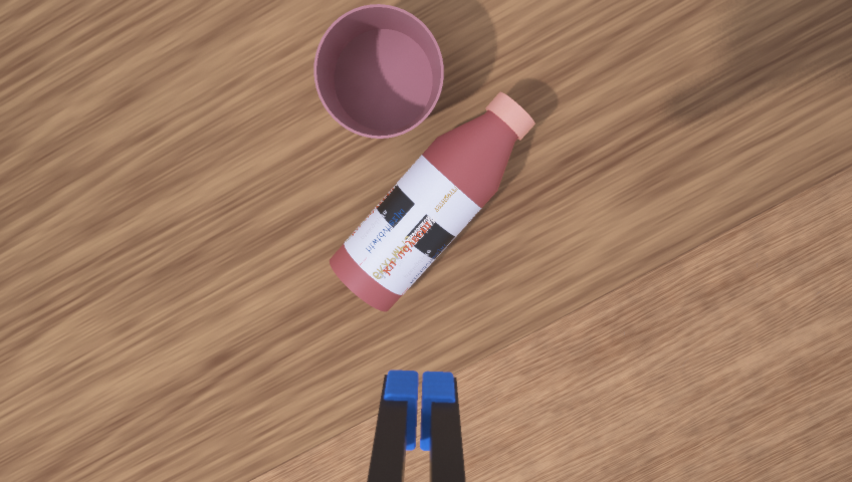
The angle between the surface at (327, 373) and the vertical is 90 degrees.
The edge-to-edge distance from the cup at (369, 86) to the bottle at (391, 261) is 1.5 centimetres.
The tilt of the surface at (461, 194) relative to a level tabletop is 16 degrees.
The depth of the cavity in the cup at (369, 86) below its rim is 5.3 centimetres.
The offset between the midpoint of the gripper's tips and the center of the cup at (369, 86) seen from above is 10.6 centimetres.
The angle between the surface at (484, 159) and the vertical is 65 degrees.
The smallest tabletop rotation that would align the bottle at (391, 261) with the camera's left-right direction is 48 degrees.
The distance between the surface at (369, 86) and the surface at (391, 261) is 11.6 centimetres.
